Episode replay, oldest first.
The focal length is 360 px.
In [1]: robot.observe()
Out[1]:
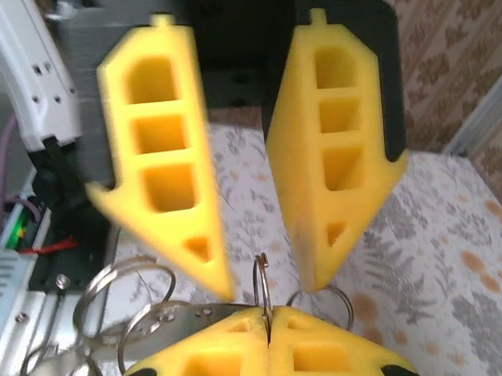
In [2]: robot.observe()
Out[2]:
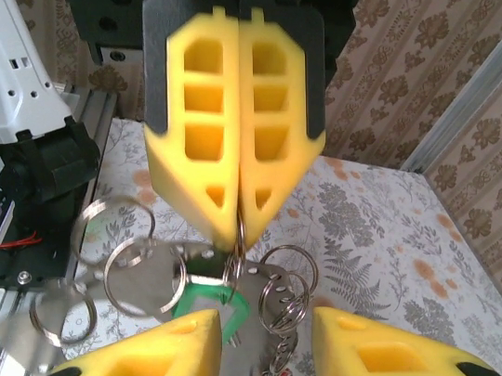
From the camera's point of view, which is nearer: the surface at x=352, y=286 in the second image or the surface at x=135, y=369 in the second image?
The surface at x=135, y=369 in the second image
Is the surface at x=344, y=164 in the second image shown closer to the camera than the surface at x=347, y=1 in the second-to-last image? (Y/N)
N
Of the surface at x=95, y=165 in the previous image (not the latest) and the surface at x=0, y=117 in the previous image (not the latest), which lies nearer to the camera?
The surface at x=95, y=165 in the previous image (not the latest)
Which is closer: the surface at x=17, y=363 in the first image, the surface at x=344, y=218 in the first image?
The surface at x=344, y=218 in the first image
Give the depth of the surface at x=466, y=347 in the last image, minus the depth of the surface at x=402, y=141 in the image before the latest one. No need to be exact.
45 centimeters
